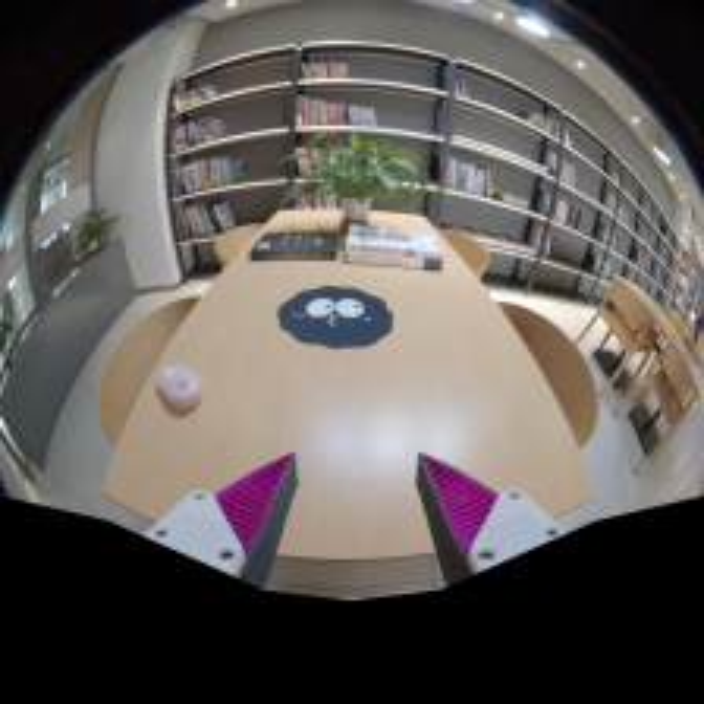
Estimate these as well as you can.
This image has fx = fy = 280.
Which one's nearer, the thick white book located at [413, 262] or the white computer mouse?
The white computer mouse.
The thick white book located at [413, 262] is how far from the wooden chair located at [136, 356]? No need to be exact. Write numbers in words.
Seventy-five centimetres.
